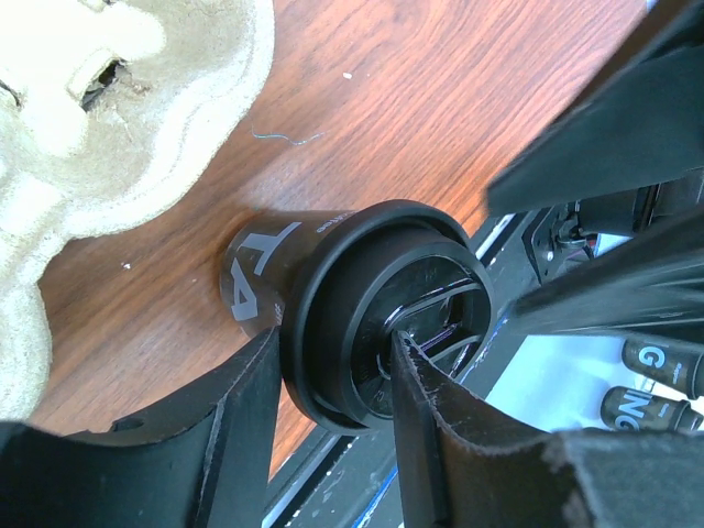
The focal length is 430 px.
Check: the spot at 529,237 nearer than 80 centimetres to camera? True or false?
True.
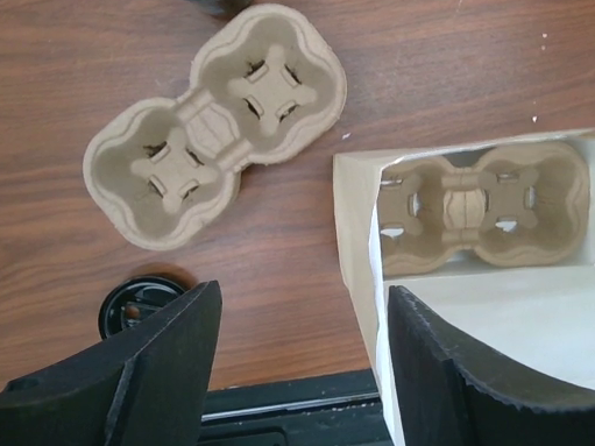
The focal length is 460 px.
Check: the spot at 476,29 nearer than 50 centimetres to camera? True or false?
True.
